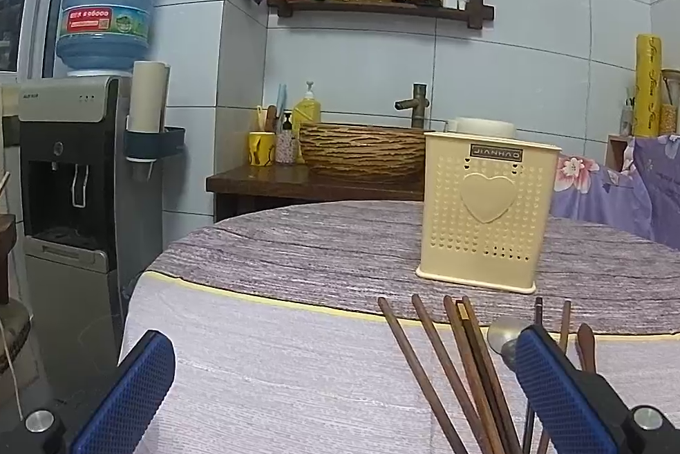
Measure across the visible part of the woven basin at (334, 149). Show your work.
Real span ≈ 13.2 cm
Opposite edges: (360, 177), (363, 125)
Span in the image = √((363 − 360)² + (177 − 125)²) = 52 px
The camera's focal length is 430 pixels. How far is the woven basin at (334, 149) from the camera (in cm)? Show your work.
Distance from the camera = focal length × real span ÷ span in the image = 430 × 13.2 ÷ 52 = 109.2 cm
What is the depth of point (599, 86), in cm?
132.1
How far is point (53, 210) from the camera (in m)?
0.906
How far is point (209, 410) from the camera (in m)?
0.220
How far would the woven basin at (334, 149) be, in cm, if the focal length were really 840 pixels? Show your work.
Distance from the camera = focal length × real span ÷ span in the image = 840 × 13.2 ÷ 52 = 213.2 cm
